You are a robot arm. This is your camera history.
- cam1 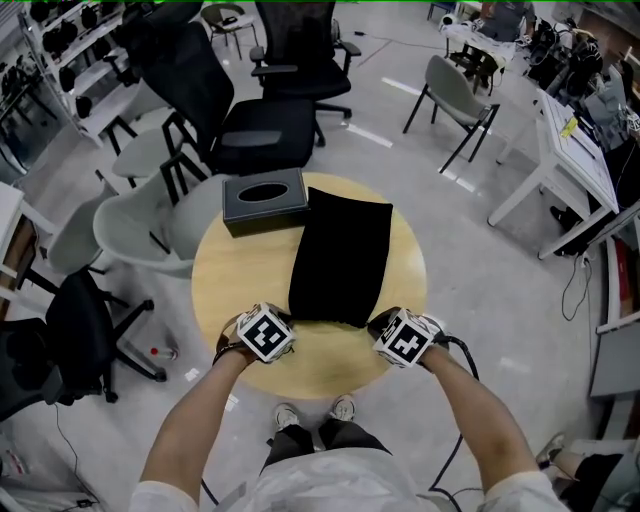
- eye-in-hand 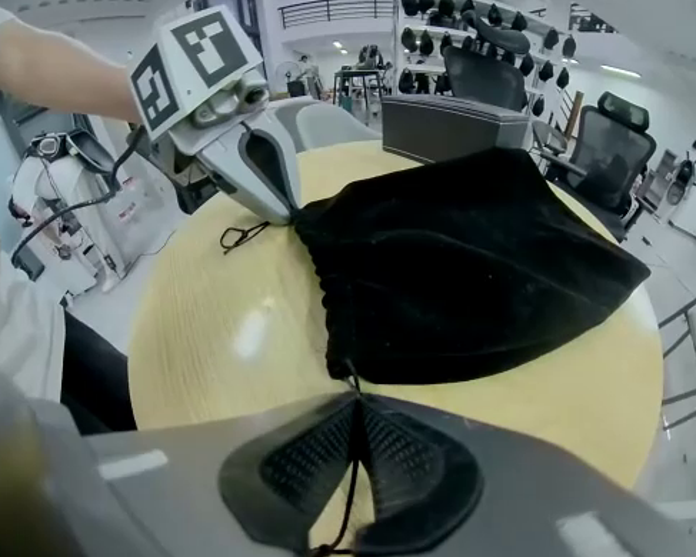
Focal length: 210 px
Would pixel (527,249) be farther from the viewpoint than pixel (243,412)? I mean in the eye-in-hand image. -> yes
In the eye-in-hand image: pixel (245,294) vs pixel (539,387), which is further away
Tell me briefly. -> Pixel (245,294) is the more distant one.
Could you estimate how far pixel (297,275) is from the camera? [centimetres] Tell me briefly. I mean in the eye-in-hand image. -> The camera is 17.6 cm from pixel (297,275).
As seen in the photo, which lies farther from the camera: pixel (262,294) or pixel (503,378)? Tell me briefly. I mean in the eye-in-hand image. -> Looks like pixel (262,294).
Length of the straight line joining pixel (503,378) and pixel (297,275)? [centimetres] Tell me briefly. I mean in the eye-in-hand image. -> My estimate is 16.6 cm.
